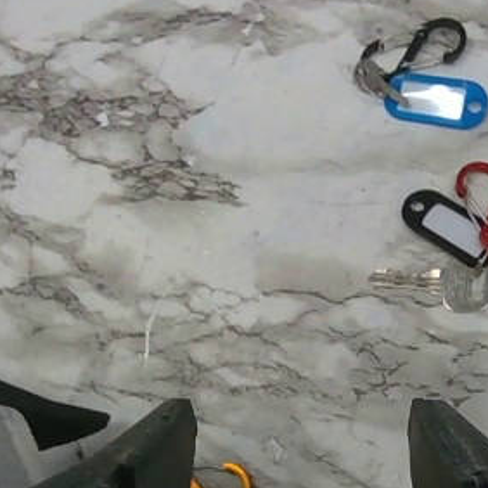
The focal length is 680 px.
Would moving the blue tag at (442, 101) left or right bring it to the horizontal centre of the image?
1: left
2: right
1: left
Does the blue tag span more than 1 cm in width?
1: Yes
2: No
1: Yes
